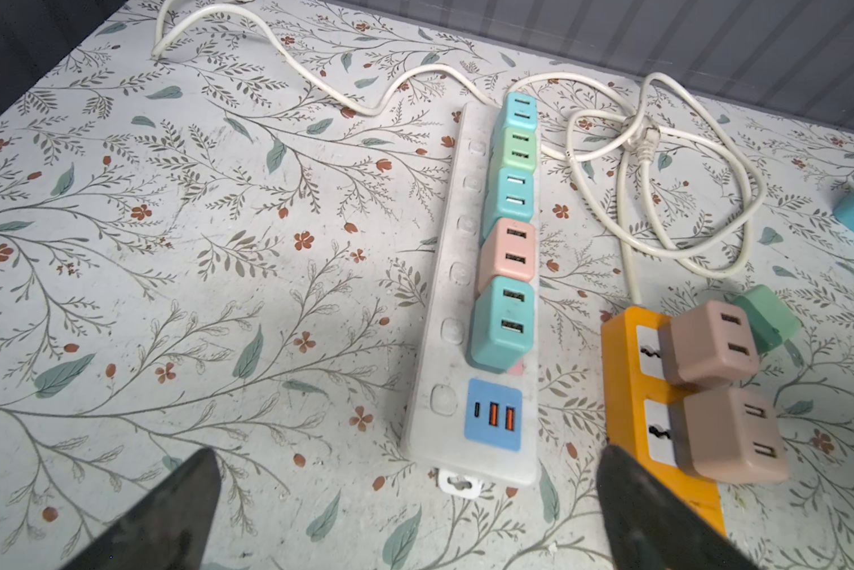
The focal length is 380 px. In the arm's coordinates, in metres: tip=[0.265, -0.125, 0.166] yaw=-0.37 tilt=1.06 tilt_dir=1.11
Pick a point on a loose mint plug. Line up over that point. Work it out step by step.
Loose mint plug: at (763, 318)
Spot straight below the gripper: (367, 497)
Offset right in the image ≈ 0.299 m
Offset up in the image ≈ 0.109 m
Image right, in the arm's axes = (cos(yaw), sin(yaw)) = (cos(-0.37), sin(-0.37)) = (0.932, -0.362)
Image up, in the arm's axes = (-sin(yaw), cos(yaw)) = (0.362, 0.932)
Move = offset right × image right + offset up × image up = 0.299 × (0.932, -0.362) + 0.109 × (0.362, 0.932) = (0.318, -0.007) m
Goal = tip + move = (0.265, -0.125) + (0.318, -0.007) = (0.583, -0.132) m
Length of the move = √(0.318² + (-0.007)²) = 0.318 m
Already lined up (within 0.02 m)? 0.318 ≥ 0.02, so no
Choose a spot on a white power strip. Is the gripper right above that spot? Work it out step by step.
White power strip: at (450, 277)
Spot straight below the gripper: (367, 497)
Offset right in the image ≈ 0.050 m
Offset up in the image ≈ 0.123 m
Image right, in the arm's axes = (cos(yaw), sin(yaw)) = (cos(-0.37), sin(-0.37)) = (0.932, -0.362)
Image up, in the arm's axes = (-sin(yaw), cos(yaw)) = (0.362, 0.932)
Move = offset right × image right + offset up × image up = 0.050 × (0.932, -0.362) + 0.123 × (0.362, 0.932) = (0.091, 0.097) m
Goal = tip + move = (0.265, -0.125) + (0.091, 0.097) = (0.356, -0.028) m
Length of the move = √(0.091² + 0.097²) = 0.133 m
Lined up (within 0.02 m)? 0.133 ≥ 0.02, so no
